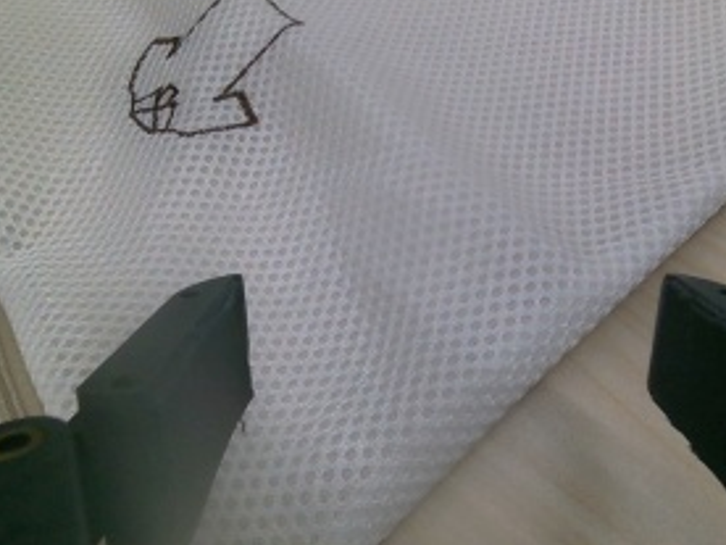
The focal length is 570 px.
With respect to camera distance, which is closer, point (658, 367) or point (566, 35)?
point (658, 367)

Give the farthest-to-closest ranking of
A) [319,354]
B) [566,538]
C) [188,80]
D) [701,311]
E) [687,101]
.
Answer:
[188,80] → [687,101] → [319,354] → [566,538] → [701,311]

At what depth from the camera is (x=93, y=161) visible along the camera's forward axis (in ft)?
0.602

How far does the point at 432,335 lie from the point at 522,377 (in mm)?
23

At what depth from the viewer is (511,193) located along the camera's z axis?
0.512 feet

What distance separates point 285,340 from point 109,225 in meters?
0.068

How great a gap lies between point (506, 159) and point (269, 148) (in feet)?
0.231

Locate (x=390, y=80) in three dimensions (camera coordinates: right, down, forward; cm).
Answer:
(0.9, -6.1, 18.1)

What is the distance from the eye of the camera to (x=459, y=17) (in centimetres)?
19.1

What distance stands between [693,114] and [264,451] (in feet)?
0.491

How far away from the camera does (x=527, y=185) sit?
0.157 metres

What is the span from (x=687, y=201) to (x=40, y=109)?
8.05 inches

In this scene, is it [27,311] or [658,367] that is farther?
[27,311]

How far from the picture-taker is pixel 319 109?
0.586 feet

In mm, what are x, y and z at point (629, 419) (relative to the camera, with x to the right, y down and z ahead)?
(62, 34, 127)

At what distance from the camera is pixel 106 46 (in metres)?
0.211

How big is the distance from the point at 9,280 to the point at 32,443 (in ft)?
0.393

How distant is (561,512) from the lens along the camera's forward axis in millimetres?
121

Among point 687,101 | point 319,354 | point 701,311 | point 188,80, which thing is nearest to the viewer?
point 701,311

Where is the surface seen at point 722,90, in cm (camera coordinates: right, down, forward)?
(10.7, -5.4, 16.3)

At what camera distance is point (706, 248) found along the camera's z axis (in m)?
0.144

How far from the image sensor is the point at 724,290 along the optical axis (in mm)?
86

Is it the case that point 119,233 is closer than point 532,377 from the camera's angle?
No
